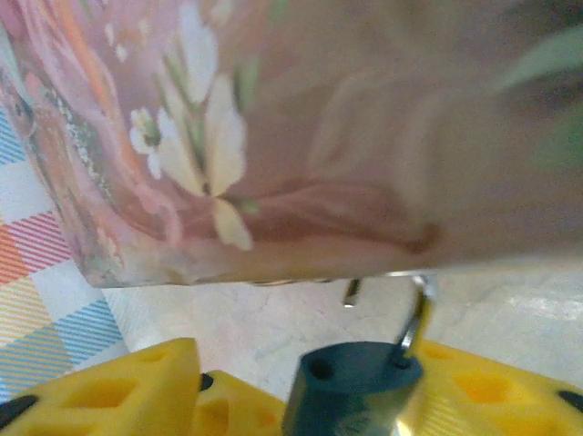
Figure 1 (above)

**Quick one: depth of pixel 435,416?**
6.5 centimeters

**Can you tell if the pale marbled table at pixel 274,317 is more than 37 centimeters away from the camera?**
No

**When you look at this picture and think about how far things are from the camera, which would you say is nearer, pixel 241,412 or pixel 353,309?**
Pixel 241,412

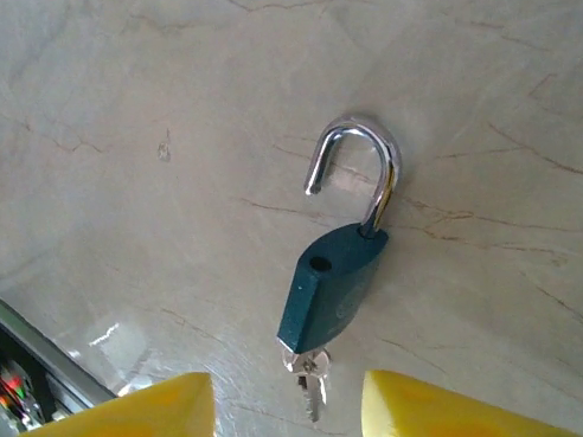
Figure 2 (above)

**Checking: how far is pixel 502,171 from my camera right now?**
8.6 centimeters

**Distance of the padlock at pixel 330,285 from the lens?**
9.7 centimeters

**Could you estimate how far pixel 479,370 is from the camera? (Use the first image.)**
6.9 centimeters

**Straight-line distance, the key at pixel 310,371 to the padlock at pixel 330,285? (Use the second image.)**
5.4 centimeters

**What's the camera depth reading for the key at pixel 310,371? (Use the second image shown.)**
14.0 centimeters

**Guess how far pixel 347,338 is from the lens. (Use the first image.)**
17.9 centimeters

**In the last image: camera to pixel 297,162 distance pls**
11.3 centimeters

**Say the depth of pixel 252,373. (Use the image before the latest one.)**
27.6 centimeters

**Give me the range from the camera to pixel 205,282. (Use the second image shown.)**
15.8 centimeters

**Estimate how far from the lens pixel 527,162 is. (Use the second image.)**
8.2 centimeters

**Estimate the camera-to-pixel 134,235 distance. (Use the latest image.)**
17.5 centimeters

